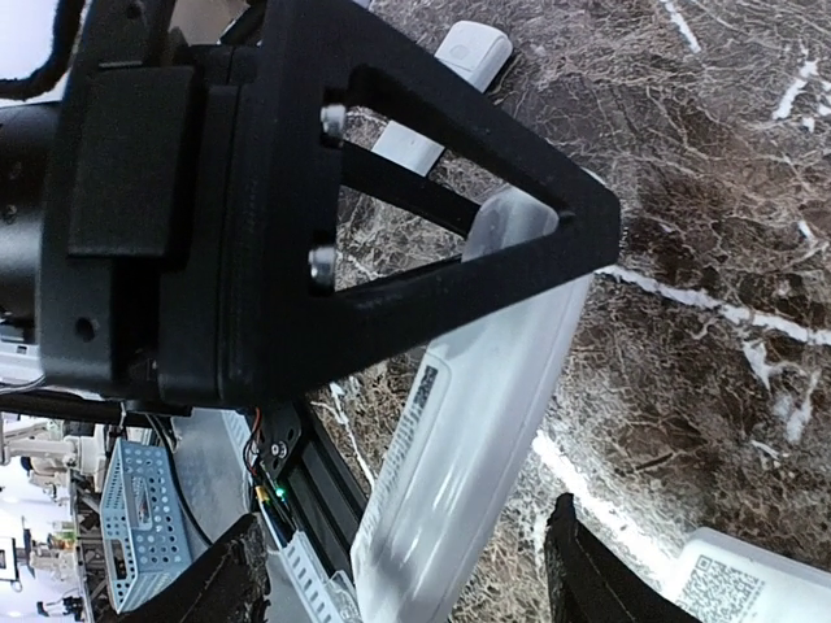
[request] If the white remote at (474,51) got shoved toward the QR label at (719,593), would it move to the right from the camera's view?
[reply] Yes
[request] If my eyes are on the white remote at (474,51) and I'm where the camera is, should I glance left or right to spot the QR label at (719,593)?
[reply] Right
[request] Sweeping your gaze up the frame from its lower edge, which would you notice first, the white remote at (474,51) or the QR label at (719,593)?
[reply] The QR label
